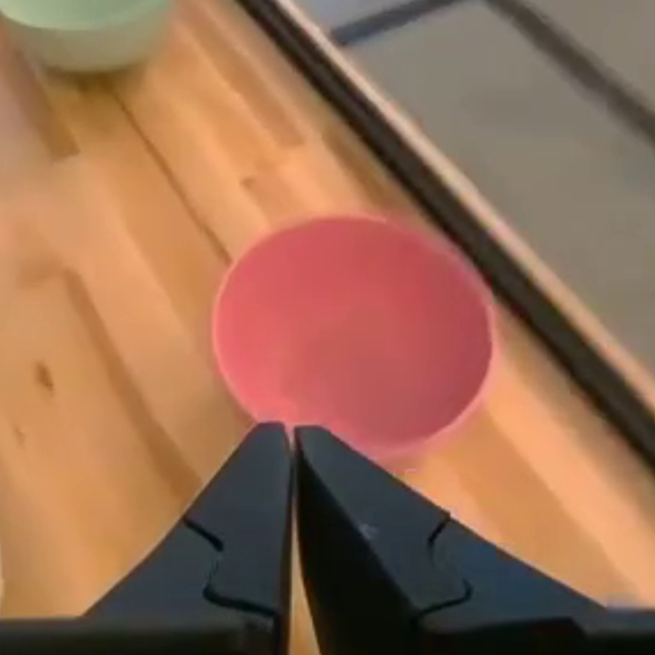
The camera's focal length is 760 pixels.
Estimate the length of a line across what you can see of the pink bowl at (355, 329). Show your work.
Actual span ≈ 14.8 cm
Edge pixels: (220, 284), (488, 376)
Span in the image = √((488 − 220)² + (376 − 284)²) = 283 px
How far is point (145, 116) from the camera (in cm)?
58.3
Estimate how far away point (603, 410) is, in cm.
43.9
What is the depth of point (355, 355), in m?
0.454
